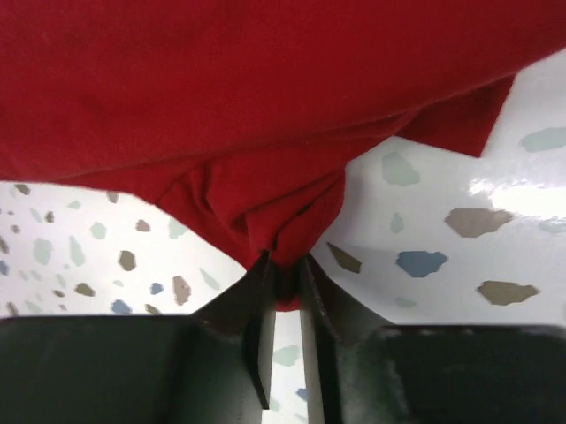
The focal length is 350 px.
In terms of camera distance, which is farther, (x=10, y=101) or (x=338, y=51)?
(x=10, y=101)

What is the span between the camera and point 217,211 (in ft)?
0.466

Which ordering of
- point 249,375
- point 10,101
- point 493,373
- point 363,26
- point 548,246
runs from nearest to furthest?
1. point 493,373
2. point 249,375
3. point 363,26
4. point 548,246
5. point 10,101

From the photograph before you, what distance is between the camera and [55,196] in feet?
0.693

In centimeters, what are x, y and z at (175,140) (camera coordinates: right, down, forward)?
(-4.2, -2.9, 12.9)

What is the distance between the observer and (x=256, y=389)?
7.4 cm

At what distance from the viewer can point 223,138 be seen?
4.84 inches

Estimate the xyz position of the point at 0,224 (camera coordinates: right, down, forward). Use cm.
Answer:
(-20.8, 0.5, 24.7)

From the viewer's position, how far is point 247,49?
0.112 m

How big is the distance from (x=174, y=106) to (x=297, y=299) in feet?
0.299

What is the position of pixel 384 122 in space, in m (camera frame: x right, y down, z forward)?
(0.030, -0.031, 0.112)

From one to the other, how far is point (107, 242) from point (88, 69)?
0.106 metres

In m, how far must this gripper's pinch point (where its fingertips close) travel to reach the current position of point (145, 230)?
0.090

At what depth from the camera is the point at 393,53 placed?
3.73 inches

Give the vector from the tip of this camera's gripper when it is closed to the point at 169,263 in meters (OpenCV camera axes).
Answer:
(-0.066, 0.008, 0.045)

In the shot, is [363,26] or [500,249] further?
[500,249]

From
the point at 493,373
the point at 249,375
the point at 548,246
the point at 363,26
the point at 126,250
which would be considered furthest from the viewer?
the point at 126,250

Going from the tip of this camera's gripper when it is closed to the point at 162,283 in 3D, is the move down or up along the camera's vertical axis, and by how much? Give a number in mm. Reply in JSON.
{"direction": "down", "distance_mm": 20}

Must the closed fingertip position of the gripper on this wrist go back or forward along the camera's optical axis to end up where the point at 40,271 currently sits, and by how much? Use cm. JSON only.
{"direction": "forward", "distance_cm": 10.0}

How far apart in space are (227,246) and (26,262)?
0.193 m

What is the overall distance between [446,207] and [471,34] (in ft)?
0.193

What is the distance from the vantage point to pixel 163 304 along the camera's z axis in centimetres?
20.9

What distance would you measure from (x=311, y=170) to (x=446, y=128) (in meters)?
0.047

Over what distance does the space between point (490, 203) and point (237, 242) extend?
98 mm

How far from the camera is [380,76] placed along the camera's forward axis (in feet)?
0.320

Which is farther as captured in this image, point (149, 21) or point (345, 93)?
point (149, 21)

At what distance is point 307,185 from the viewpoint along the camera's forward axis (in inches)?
5.12
